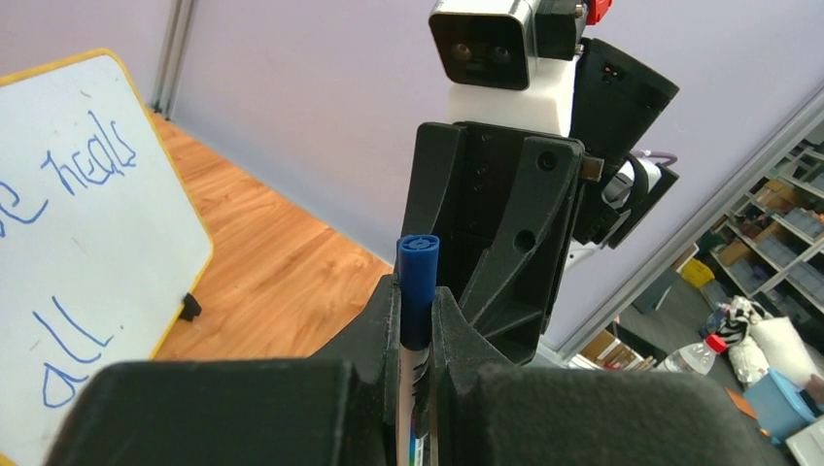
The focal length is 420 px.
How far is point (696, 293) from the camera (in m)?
4.895
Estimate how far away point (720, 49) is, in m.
0.625
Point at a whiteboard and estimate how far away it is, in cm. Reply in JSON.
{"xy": [107, 243], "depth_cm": 40.1}
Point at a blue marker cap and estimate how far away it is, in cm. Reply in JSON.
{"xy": [419, 247], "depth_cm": 11.9}
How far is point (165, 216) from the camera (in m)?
0.495
